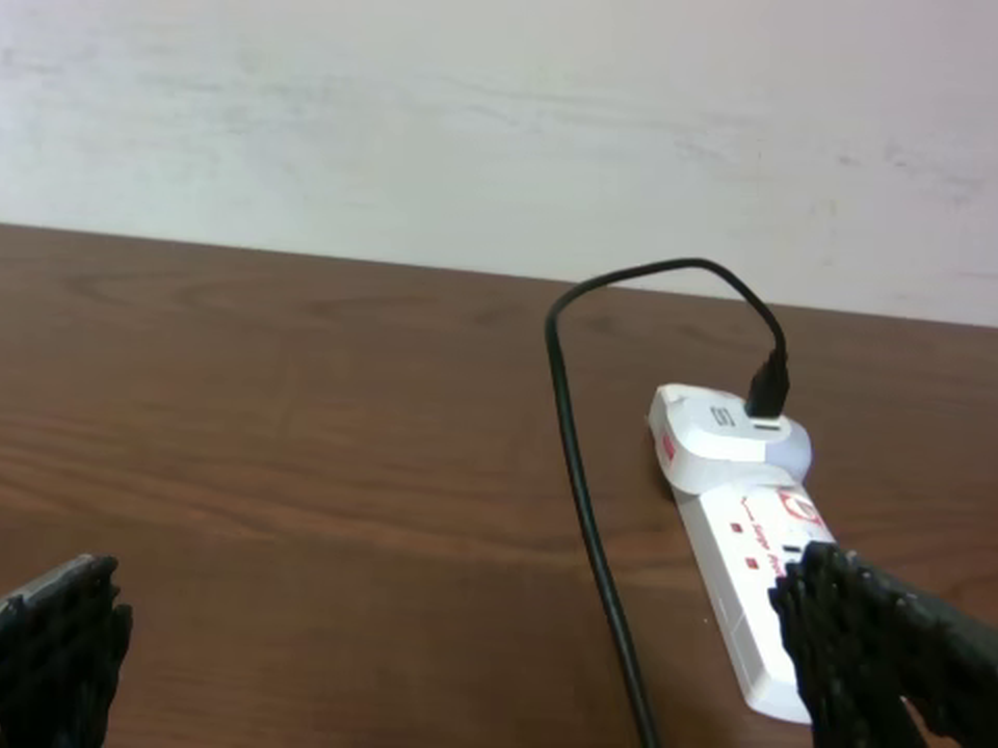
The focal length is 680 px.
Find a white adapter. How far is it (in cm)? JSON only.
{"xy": [734, 458], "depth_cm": 32.5}
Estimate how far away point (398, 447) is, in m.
0.391
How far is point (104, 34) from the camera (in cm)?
54.0
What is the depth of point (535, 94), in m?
0.540
